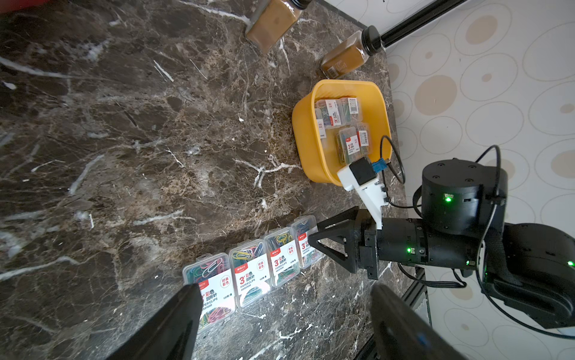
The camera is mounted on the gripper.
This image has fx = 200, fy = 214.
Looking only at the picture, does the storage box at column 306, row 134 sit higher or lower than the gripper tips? higher
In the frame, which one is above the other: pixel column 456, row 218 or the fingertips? pixel column 456, row 218
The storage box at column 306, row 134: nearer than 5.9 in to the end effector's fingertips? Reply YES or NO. NO
